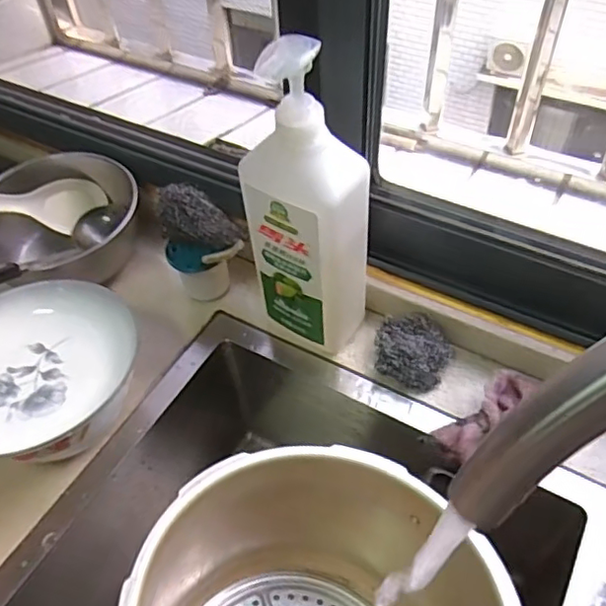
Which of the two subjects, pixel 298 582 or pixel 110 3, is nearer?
pixel 298 582

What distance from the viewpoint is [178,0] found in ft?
2.874

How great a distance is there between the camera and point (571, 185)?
2.394 ft

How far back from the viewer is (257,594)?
0.545m

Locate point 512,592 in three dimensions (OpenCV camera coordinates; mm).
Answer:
(144, 199, 408)

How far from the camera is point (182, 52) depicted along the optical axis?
3.041ft

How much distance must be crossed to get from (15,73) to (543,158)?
2.598ft

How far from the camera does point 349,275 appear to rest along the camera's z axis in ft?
1.695

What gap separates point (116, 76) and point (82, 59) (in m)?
0.100

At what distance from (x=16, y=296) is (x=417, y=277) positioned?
0.373 metres

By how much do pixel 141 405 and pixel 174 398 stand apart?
0.030 meters

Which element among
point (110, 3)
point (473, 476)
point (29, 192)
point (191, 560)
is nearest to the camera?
point (473, 476)

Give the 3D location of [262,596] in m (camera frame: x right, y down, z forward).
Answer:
(-0.037, 0.268, 0.544)

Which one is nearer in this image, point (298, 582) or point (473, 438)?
point (473, 438)

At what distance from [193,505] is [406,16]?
0.576 metres

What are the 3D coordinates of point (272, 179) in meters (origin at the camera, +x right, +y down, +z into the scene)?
(-0.022, -0.093, 0.444)

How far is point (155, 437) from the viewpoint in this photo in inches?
22.04

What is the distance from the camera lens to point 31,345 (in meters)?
0.523

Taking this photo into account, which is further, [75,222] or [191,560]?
[75,222]

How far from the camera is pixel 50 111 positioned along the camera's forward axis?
788 mm

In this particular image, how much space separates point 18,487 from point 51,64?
0.742m

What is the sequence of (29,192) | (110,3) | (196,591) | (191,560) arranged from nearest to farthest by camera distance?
(191,560), (196,591), (29,192), (110,3)

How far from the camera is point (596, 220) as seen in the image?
672 mm
